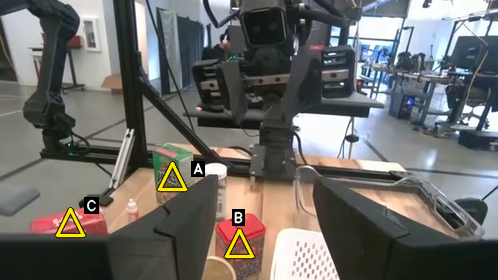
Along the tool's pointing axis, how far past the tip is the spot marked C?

About 0.146 m.

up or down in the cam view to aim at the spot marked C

Down.

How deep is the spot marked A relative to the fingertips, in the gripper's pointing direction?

About 0.338 m.

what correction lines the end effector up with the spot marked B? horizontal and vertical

Left: 0.021 m, down: 0.191 m.

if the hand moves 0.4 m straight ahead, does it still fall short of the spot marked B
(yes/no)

No.

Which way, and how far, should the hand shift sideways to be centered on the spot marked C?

Left: 0.219 m.

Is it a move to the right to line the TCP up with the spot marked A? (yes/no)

No.

